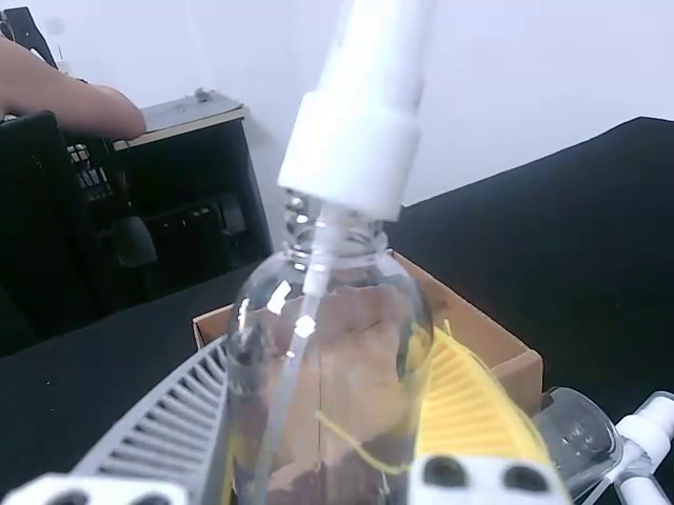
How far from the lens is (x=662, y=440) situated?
247 millimetres

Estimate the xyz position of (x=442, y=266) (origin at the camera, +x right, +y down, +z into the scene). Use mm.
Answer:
(113, 19, 460)

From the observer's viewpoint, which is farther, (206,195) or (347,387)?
(206,195)

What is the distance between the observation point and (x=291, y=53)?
4.604ft

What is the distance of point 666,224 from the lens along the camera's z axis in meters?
0.456

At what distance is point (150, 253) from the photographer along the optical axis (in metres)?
0.824

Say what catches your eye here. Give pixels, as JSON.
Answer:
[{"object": "clear bottle", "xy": [328, 368]}]

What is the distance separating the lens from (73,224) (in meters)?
0.593

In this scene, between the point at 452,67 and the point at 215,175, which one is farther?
the point at 215,175

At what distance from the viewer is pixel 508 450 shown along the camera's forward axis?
8.2cm

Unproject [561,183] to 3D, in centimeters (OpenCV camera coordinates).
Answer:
(27.2, -7.3, 55.3)

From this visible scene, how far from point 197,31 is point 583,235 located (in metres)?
1.463

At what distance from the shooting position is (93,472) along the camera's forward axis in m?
0.076

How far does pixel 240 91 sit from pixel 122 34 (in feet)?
1.286

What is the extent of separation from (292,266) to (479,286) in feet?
1.194

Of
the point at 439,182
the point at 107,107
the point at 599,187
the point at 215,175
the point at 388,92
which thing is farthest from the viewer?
the point at 215,175

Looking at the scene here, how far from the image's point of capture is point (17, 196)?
1.750 feet

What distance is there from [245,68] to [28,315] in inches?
45.15
